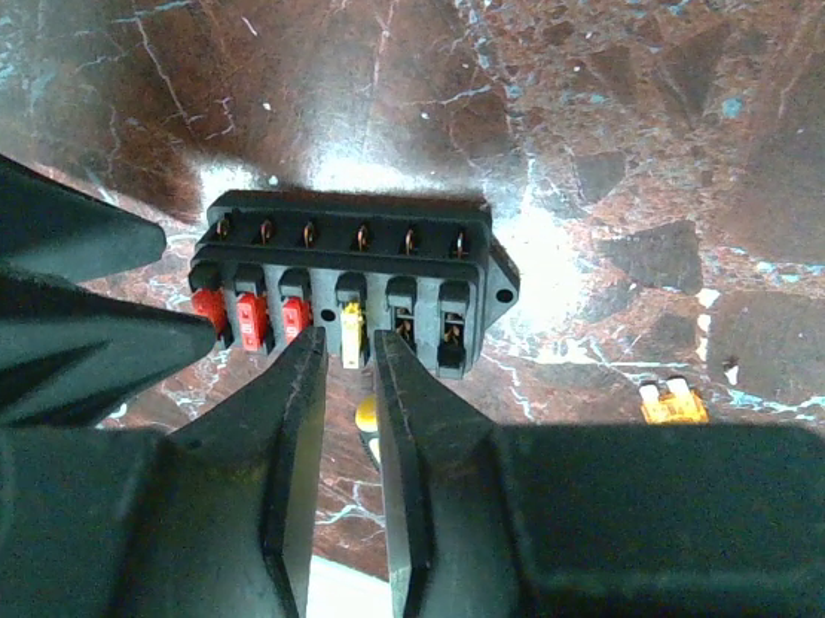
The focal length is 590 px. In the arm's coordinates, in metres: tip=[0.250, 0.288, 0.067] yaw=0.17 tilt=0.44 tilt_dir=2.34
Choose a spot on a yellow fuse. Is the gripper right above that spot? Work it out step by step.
Yellow fuse: at (351, 320)
Where the gripper would land: (354, 291)
Gap right in the image ≈ -0.001 m
Gap up in the image ≈ -0.010 m
Image right, in the arm's axes = (cos(yaw), sin(yaw)) = (cos(0.17), sin(0.17)) = (0.986, 0.169)
Image up, in the arm's axes = (-sin(yaw), cos(yaw)) = (-0.169, 0.986)
Move = gap right × image right + gap up × image up = -0.001 × (0.986, 0.169) + (-0.010) × (-0.169, 0.986) = (0.001, -0.010) m
Goal = tip + move = (0.250, 0.288) + (0.001, -0.010) = (0.251, 0.278) m
Distance to move = √(0.001² + (-0.010)²) = 0.010 m
Lined up (within 0.02 m)? 0.010 < 0.02, so yes
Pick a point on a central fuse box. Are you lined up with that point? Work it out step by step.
Central fuse box: at (287, 262)
Where the gripper would land: (354, 291)
Gap right in the image ≈ -0.022 m
Gap up in the image ≈ 0.003 m
Image right, in the arm's axes = (cos(yaw), sin(yaw)) = (cos(0.17), sin(0.17)) = (0.986, 0.169)
Image up, in the arm's axes = (-sin(yaw), cos(yaw)) = (-0.169, 0.986)
Move = gap right × image right + gap up × image up = -0.022 × (0.986, 0.169) + 0.003 × (-0.169, 0.986) = (-0.022, -0.001) m
Goal = tip + move = (0.250, 0.288) + (-0.022, -0.001) = (0.228, 0.287) m
Distance to move = √((-0.022)² + (-0.001)²) = 0.022 m
Lined up (within 0.02 m)? 0.022 ≥ 0.02, so no
